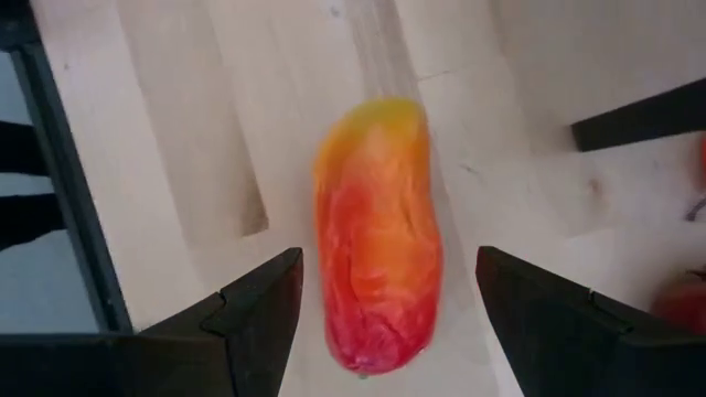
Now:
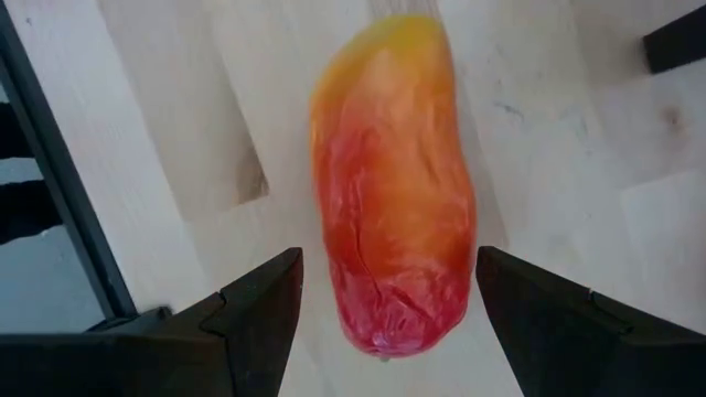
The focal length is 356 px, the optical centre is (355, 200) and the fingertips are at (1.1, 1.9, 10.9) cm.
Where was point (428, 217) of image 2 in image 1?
[406, 257]
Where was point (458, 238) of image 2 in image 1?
[428, 275]
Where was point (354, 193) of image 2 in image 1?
[348, 235]
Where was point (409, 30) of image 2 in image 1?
[397, 111]
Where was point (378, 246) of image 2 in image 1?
[365, 279]
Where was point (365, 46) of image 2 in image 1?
[362, 120]
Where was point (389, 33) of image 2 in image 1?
[382, 111]
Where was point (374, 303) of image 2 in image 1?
[359, 326]
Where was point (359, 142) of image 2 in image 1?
[354, 195]
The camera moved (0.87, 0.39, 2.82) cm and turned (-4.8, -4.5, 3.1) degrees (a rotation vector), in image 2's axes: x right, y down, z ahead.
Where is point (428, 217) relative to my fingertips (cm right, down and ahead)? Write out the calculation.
Same point in image 1: (406, 257)
Lens distortion: small
With the camera's turn undone = (406, 257) rotated by (4.8, 4.5, -3.1) degrees = (437, 224)
Shift in x = 437 - 428 = 9 px, too small to triangulate
Depth by eye ≈ 10.6 cm
Right of the camera = (x - centre x) × depth / focal length = (428 - 355) × 10.6 / 356 = 2.2 cm
Down from the camera = (y - centre y) × depth / focal length = (217 - 200) × 10.6 / 356 = 0.5 cm
Offset = (right, down, depth) - fingertips = (2.2, 0.5, 10.6) - (1.1, 1.9, 10.9) = (1.1, -1.4, -0.3) cm
Between the fingers? maybe
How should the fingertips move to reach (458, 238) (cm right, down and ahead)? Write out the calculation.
Same point in image 1: (428, 275)
Lens distortion: small
With the camera's turn undone = (428, 275) rotated by (4.8, 4.5, -3.1) degrees = (460, 241)
Shift in y = 241 - 238 = 3 px, too small to triangulate
Depth by eye ≈ 11.0 cm
Right of the camera = (x - centre x) × depth / focal length = (458 - 355) × 11.0 / 356 = 3.2 cm
Down from the camera = (y - centre y) × depth / focal length = (238 - 200) × 11.0 / 356 = 1.2 cm
Offset = (right, down, depth) - fingertips = (3.2, 1.2, 11.0) - (1.1, 1.9, 10.9) = (2.1, -0.7, 0.1) cm
Between the fingers? maybe
